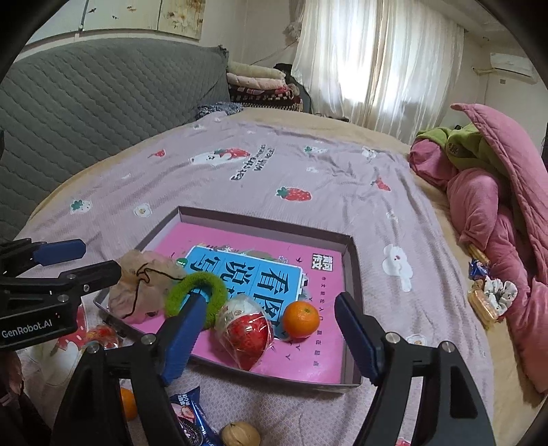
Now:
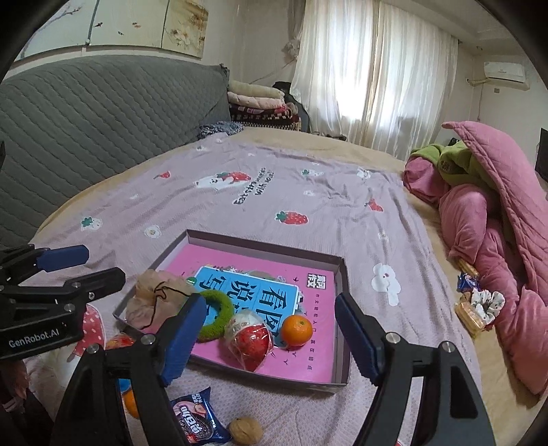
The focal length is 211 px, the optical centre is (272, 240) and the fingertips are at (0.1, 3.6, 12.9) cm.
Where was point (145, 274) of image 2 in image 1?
[127, 255]
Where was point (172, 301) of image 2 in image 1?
[157, 285]
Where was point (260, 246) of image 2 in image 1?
[259, 223]
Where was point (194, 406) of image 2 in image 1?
[181, 409]
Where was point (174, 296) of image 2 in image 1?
[159, 280]
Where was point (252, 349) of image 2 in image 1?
[247, 343]
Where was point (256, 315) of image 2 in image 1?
[253, 301]
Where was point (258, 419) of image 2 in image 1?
[255, 424]
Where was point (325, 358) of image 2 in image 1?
[333, 352]
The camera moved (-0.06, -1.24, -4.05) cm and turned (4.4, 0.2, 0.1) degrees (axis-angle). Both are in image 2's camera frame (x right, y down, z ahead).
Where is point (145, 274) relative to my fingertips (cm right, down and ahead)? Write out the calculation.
In image 1: (127, 255)
Lens distortion: too large to triangulate
Depth by eye ≈ 24.5 cm
Right of the camera ≈ -17.2 cm
Down from the camera ≈ 4.6 cm
From the fingertips = (right, down, depth) - fingertips = (-17.2, 4.6, 24.5) - (0.1, 3.6, 12.9) = (-17.3, 1.0, 11.6) cm
Between the fingers? no
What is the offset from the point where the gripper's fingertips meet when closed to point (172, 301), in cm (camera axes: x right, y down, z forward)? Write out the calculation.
In image 1: (157, 285)
Lens distortion: too large to triangulate
Depth by eye ≈ 24.4 cm
Right of the camera ≈ -13.0 cm
Down from the camera ≈ 8.0 cm
From the fingertips = (right, down, depth) - fingertips = (-13.0, 8.0, 24.4) - (0.1, 3.6, 12.9) = (-13.1, 4.4, 11.5) cm
Between the fingers? no
